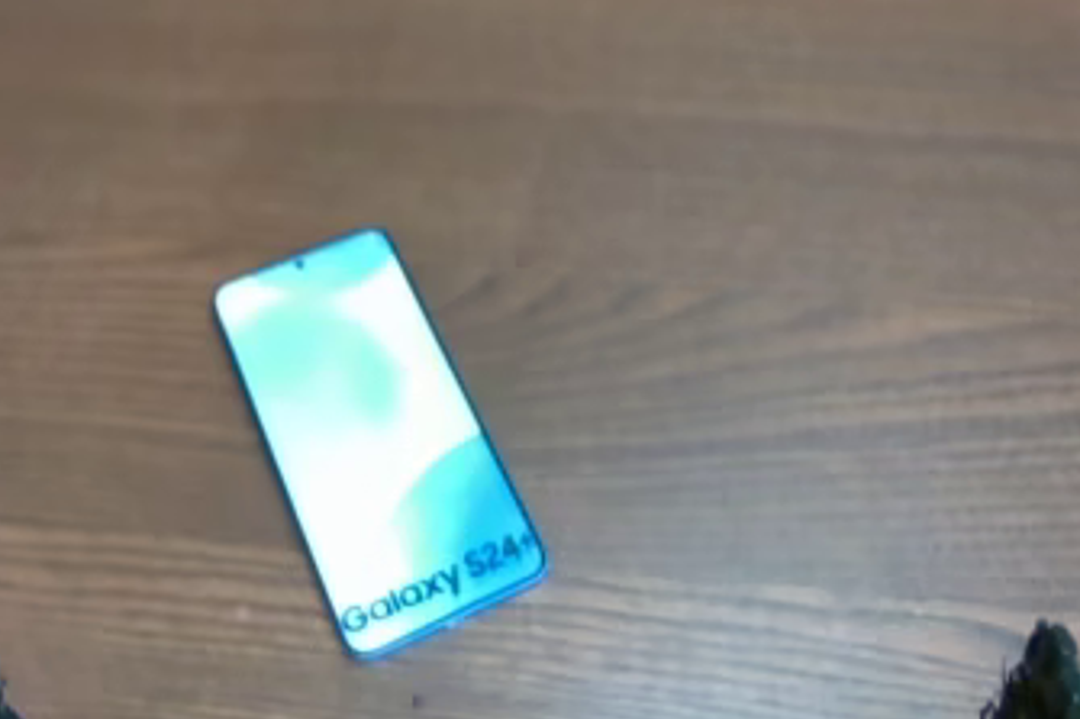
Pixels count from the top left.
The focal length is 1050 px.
[INFO] width of the phone at x=427, y=552: 7.3 cm.
[INFO] the phone at x=427, y=552 camera range: 36.1 cm.
